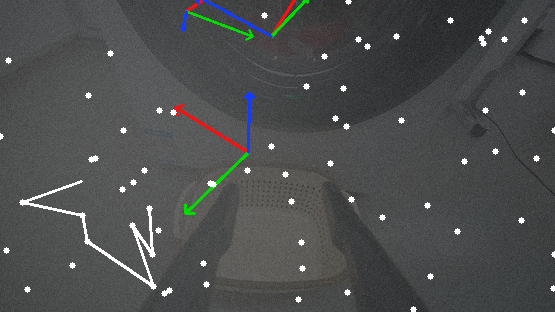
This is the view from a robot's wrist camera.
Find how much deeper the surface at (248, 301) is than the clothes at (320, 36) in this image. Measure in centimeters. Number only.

6.6

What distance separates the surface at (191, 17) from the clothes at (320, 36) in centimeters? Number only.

17.9

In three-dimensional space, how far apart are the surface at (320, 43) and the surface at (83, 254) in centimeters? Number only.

52.8

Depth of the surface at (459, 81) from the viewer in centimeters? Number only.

31.1

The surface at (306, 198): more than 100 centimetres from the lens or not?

no

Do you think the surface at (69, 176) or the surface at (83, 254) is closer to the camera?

surface at (83, 254)

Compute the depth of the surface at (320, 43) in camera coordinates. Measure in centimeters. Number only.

31.2

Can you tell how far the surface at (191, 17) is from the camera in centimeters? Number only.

25.6

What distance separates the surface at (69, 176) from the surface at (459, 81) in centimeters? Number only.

74.1

